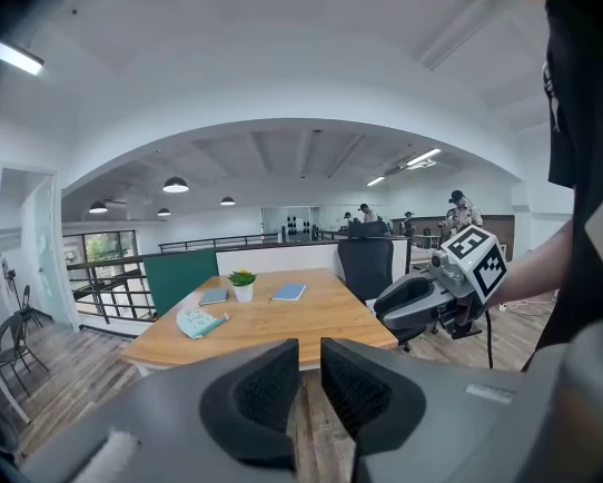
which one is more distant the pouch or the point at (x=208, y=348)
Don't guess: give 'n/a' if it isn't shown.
the pouch

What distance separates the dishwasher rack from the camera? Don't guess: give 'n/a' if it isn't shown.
n/a

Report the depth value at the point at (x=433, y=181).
3.87 m

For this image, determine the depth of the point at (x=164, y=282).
1.23 m

